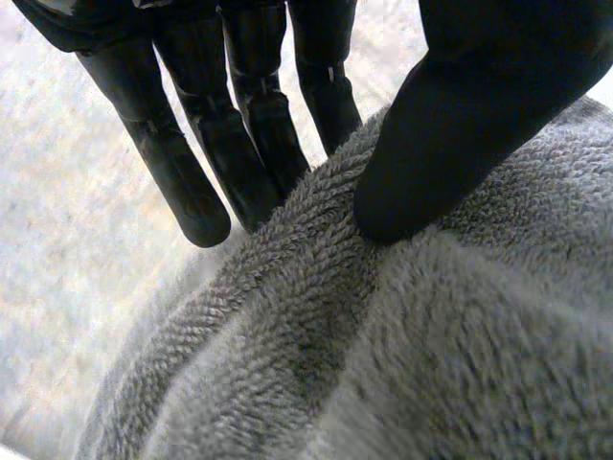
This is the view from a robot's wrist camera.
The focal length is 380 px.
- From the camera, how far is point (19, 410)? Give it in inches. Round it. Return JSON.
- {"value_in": 14}
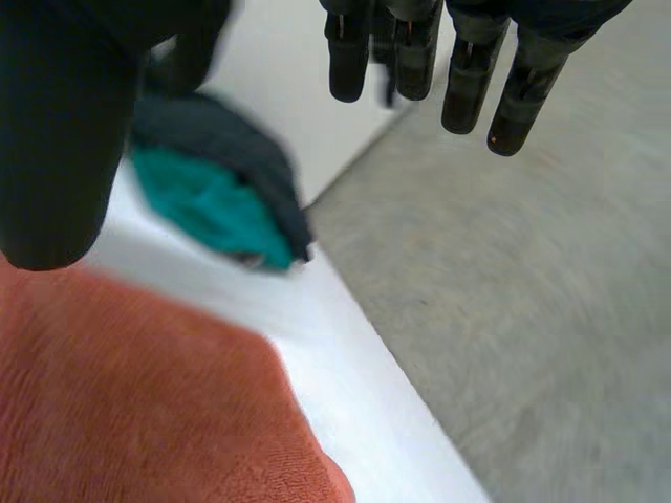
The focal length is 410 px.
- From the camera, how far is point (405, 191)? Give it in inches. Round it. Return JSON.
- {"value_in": 32}
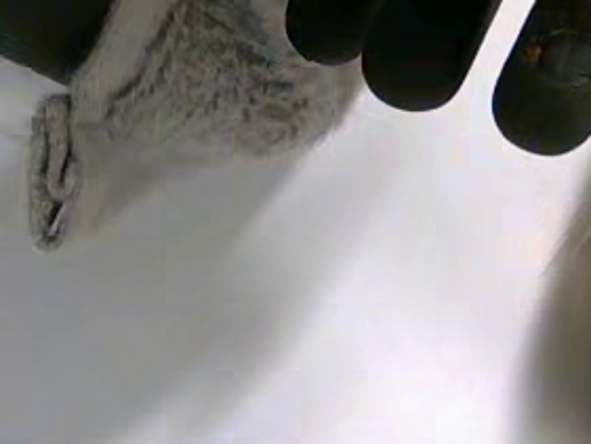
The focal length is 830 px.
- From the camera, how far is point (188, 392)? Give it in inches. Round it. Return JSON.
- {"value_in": 9}
